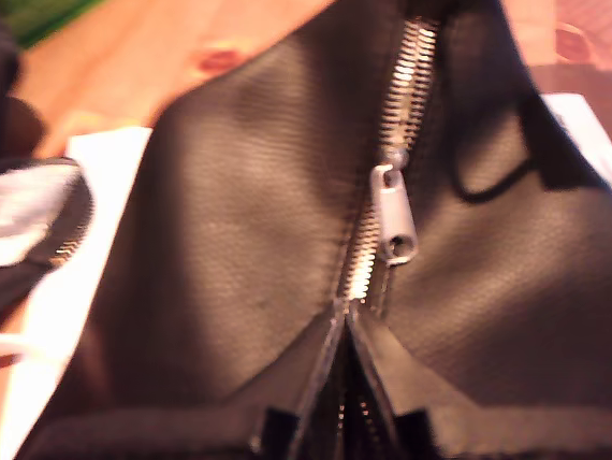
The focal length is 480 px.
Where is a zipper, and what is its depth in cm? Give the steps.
Position in the image: (387, 233)
Edge pixels: (382, 259), (436, 23)
Span in the image = √((436 − 382)² + (259 − 23)²) = 242 px
Physical span ≈ 7.1 cm
Distance from the camera = focal length × physical span ÷ span in the image = 480 × 7.1 ÷ 242 = 14.1 cm
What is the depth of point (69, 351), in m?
0.213
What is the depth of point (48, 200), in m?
0.239
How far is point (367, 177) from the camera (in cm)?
14.0
